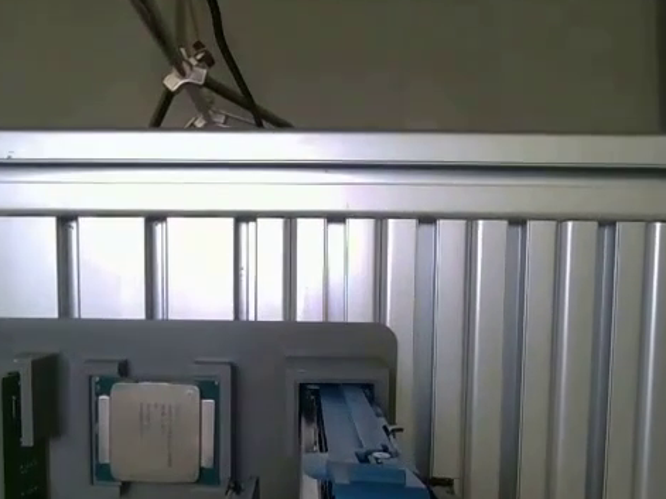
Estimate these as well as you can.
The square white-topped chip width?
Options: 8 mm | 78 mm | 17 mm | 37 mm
37 mm
